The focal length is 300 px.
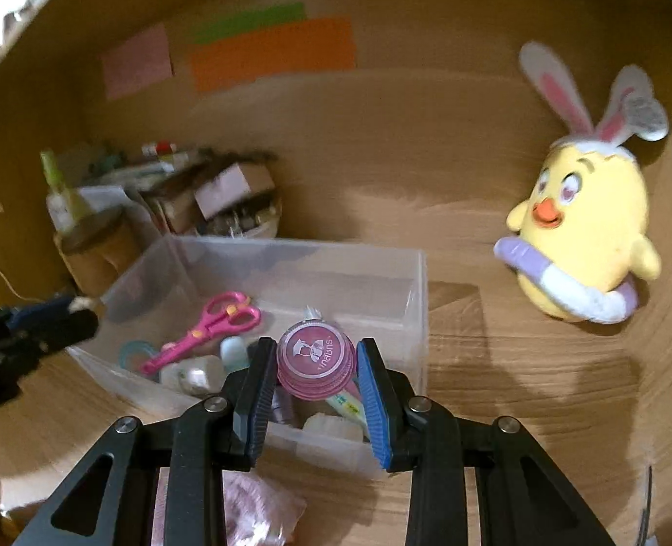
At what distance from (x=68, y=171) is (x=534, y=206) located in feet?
1.975

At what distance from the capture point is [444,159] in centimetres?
31.6

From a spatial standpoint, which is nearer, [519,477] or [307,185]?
[519,477]

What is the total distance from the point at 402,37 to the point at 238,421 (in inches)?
13.64

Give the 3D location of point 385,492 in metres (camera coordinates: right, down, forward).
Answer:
(0.035, 0.143, 0.157)

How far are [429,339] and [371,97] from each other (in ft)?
0.846

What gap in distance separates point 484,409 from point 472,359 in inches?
1.96

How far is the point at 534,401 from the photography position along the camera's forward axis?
191 millimetres

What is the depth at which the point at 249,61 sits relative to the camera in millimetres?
280

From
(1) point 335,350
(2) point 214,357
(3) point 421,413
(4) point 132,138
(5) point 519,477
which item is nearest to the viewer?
(5) point 519,477

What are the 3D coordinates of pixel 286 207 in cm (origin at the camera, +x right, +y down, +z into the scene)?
(-6.5, -8.9, 39.4)

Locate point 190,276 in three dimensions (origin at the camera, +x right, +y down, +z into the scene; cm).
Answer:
(-16.3, 0.3, 31.0)

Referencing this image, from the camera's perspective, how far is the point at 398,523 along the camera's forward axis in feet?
0.451

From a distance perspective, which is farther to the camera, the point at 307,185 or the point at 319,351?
the point at 307,185

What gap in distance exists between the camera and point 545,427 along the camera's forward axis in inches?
6.74

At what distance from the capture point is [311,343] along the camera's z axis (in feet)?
0.399

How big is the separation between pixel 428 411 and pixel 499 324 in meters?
0.232

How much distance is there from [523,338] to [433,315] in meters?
0.096

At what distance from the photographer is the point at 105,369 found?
0.155m

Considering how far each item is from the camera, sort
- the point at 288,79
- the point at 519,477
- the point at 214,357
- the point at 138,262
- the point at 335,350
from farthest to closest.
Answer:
the point at 288,79 → the point at 138,262 → the point at 214,357 → the point at 335,350 → the point at 519,477

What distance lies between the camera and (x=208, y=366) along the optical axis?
0.204m

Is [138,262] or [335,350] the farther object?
[138,262]

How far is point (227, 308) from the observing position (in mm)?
285
